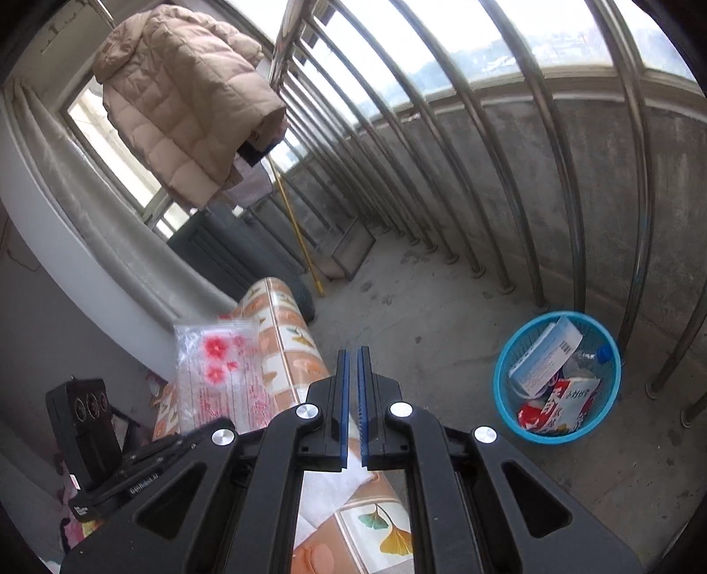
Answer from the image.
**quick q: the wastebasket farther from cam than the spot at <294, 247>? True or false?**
False

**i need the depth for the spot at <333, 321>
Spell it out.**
One hundred twenty-nine centimetres

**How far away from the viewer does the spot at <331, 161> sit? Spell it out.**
One hundred thirty-seven centimetres

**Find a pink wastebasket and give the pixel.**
No pink wastebasket in this image

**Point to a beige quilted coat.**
<185, 102>

